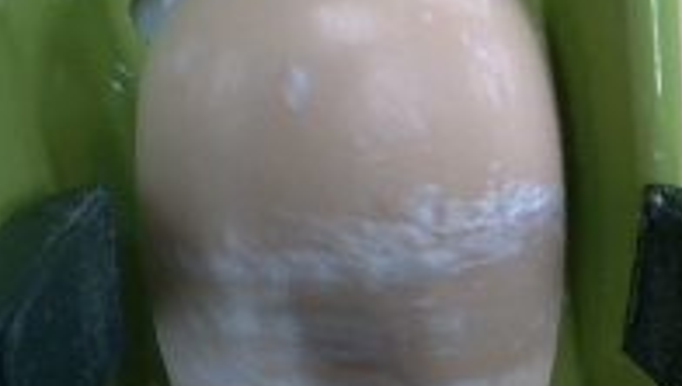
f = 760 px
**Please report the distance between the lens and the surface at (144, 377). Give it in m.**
0.110 meters

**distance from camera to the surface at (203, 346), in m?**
0.089 meters

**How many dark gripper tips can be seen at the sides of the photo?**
There are two, one on the left and one on the right.

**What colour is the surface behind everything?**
Shiny green

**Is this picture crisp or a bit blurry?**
It's a bit blurry, with soft edges and little fine detail.

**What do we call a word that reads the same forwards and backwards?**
It's called a palindrome.

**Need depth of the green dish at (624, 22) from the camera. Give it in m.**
0.099 meters

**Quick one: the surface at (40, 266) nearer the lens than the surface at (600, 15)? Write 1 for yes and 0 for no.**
1

